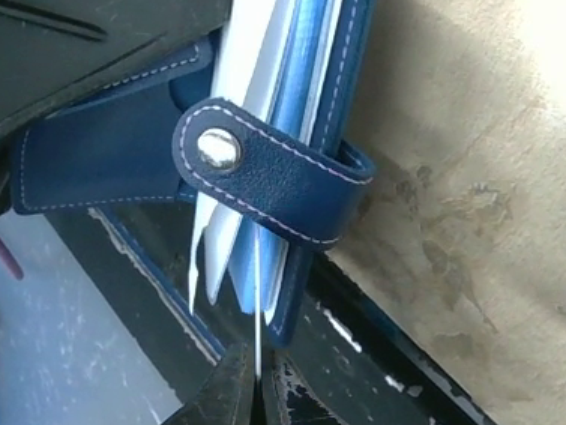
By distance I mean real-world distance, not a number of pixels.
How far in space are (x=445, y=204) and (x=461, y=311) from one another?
0.099ft

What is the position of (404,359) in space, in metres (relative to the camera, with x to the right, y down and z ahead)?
(0.038, 0.046, 0.200)

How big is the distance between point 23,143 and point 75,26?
0.047 meters

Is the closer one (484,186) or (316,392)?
(484,186)

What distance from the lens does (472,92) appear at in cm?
16.2

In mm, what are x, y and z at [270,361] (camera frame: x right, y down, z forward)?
(-2, 29, 126)

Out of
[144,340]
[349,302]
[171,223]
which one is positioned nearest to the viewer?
[349,302]

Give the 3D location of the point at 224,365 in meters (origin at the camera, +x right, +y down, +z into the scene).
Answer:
(-0.011, 0.029, 0.122)

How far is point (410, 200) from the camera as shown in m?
0.184

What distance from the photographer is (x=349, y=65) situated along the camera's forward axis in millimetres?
144

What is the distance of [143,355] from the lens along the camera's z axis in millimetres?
319

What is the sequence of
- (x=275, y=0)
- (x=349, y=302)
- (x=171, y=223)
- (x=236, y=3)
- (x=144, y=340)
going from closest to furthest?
(x=275, y=0) → (x=236, y=3) → (x=349, y=302) → (x=171, y=223) → (x=144, y=340)

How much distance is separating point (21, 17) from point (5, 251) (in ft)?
0.908

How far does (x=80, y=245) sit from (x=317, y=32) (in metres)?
0.236

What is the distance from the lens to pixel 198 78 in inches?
7.60

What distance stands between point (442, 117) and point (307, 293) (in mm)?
82

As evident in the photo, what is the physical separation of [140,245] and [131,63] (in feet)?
0.450

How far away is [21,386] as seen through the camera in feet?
1.620

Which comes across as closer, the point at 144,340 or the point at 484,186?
the point at 484,186

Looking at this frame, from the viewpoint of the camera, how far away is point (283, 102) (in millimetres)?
148

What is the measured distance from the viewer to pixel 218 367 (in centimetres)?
12.2

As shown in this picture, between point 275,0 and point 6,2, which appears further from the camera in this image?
point 6,2

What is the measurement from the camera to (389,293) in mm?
198
